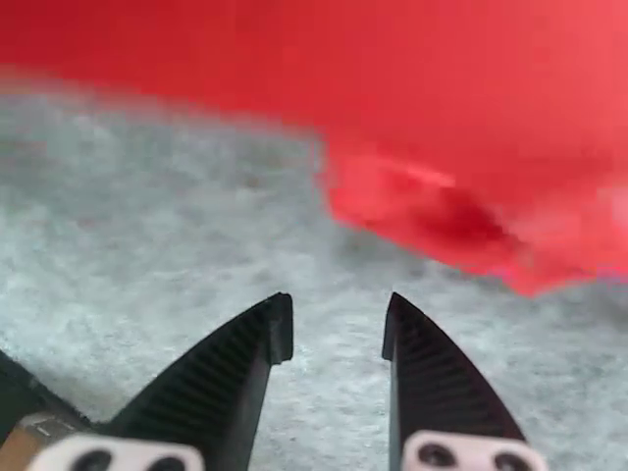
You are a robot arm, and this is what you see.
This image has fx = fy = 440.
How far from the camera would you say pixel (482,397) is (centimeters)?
8.8 cm
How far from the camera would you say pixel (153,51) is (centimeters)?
10.9 cm
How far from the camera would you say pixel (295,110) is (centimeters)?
11.6 cm
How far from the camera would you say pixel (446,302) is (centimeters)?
15.2 cm
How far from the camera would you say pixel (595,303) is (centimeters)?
14.8 cm
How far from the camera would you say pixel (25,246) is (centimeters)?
15.2 cm
